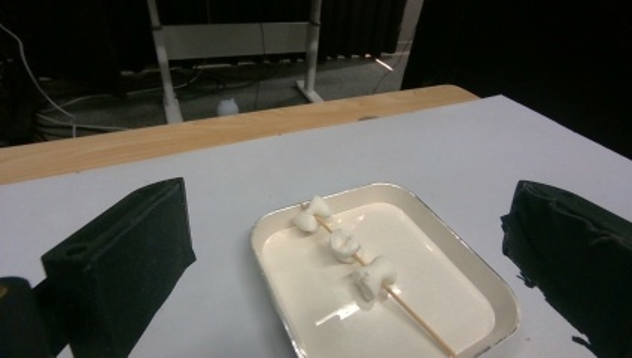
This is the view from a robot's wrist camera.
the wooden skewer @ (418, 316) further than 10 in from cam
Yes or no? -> no
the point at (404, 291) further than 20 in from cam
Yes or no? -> no
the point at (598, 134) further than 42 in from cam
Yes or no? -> no
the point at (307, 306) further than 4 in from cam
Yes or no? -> yes
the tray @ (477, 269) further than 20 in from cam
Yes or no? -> no
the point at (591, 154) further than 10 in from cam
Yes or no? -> yes
